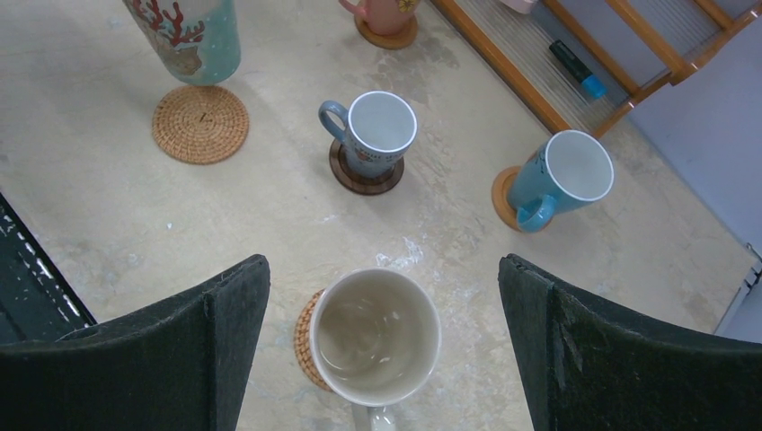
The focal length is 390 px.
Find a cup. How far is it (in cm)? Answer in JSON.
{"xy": [546, 199], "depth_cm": 40.2}
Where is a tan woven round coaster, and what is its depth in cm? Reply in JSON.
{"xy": [199, 127], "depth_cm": 42.2}
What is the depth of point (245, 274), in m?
0.124
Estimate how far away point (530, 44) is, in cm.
59.1
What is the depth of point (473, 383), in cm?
41.6
